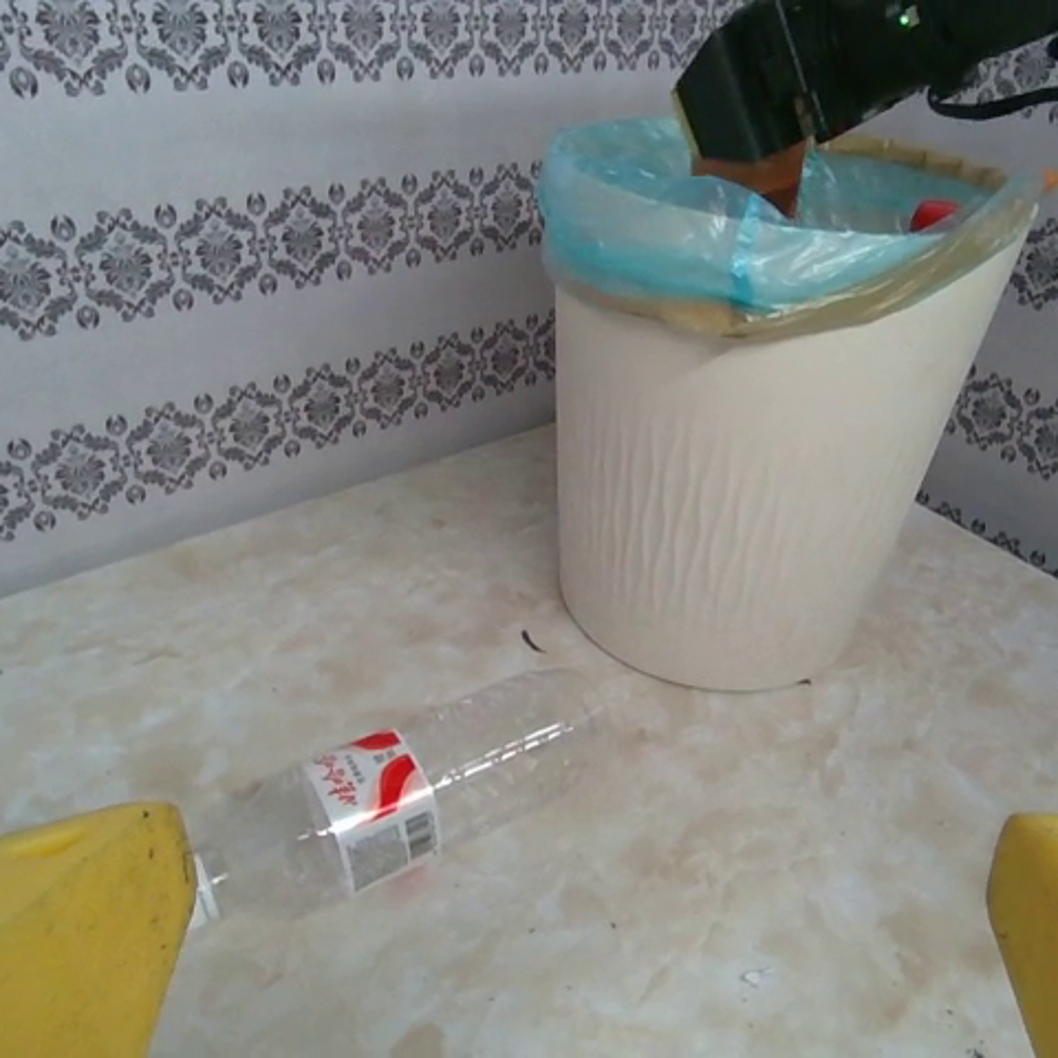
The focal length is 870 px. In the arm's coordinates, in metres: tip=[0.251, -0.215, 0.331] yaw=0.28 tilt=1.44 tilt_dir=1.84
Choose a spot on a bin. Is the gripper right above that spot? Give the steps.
Bin: at (757, 505)
Going straight down, the gripper lands: below the picture
Gap right in the picture ≈ 0.103 m
Gap up in the picture ≈ 0.333 m
Picture right, in the arm's axes = (cos(yaw), sin(yaw)) = (cos(0.28), sin(0.28)) = (0.961, 0.276)
Picture up, in the arm's axes = (-sin(yaw), cos(yaw)) = (-0.276, 0.961)
Move = gap right * picture right + gap up * picture up = 0.103 * (0.961, 0.276) + 0.333 * (-0.276, 0.961) = (0.007, 0.348) m
Target = tip + move = (0.251, -0.215) + (0.007, 0.348) = (0.258, 0.133) m
Distance to move = sqrt(0.007^2 + 0.348^2) = 0.348 m
Lined up (within 0.02 m)? 0.348 >= 0.02, so no
